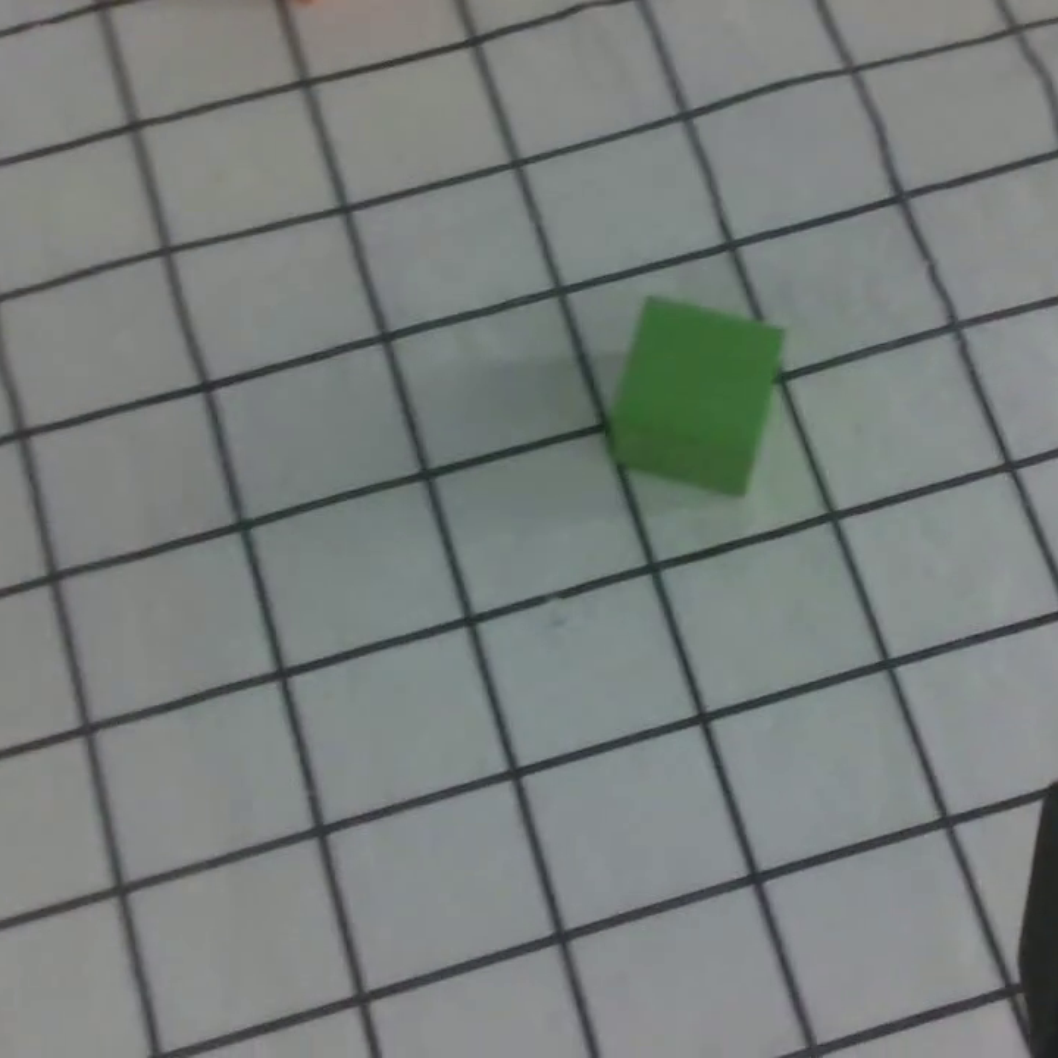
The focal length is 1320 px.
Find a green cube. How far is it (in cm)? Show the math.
Pixel: (706, 354)
Edges: (672, 478), (715, 311)
Size in pixels = sqrt((715 - 672)^2 + (478 - 311)^2) = 172 px
Actual size ≈ 4.3 cm
Depth = focal length * actual size / size in pixels = 1320 * 4.3 / 172 = 33.0 cm
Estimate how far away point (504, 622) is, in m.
0.33
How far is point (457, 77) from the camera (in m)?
0.37
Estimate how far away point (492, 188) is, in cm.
36.3
